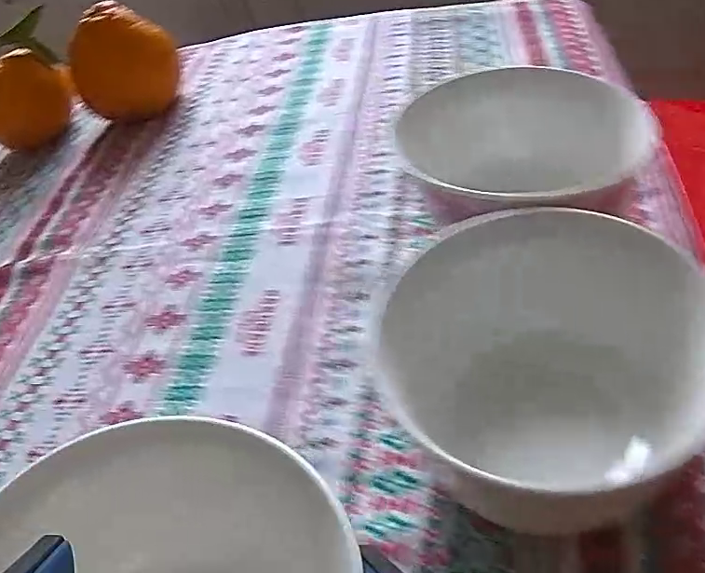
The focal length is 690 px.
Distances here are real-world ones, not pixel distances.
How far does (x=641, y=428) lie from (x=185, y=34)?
42.36 inches

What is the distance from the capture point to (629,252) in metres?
0.214

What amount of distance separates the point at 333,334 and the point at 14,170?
1.129ft

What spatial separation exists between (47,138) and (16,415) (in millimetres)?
291

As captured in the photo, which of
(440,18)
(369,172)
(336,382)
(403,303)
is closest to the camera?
(403,303)

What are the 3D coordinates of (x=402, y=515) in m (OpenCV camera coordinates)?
(0.017, 0.071, 0.210)

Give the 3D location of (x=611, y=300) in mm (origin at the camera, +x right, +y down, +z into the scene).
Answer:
(86, 2, 220)

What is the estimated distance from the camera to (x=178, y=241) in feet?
1.160

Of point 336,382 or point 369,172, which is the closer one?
point 336,382

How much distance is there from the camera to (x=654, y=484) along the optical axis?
153 millimetres

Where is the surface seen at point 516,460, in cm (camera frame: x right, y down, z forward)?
(5.5, 5.4, 21.7)

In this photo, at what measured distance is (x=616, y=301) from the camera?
0.716 feet

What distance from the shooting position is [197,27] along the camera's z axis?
109.4 centimetres

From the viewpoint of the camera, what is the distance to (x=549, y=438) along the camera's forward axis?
22.0 centimetres

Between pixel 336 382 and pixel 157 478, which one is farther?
pixel 336 382

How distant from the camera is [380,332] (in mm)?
201

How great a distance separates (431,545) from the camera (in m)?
0.200

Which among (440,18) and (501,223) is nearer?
(501,223)

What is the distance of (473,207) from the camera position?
24.4cm

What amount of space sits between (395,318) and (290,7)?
0.978 m

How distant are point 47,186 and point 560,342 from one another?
0.364m

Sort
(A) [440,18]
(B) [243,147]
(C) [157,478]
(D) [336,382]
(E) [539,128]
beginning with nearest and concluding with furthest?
(C) [157,478], (D) [336,382], (E) [539,128], (B) [243,147], (A) [440,18]

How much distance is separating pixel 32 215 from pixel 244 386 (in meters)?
0.241
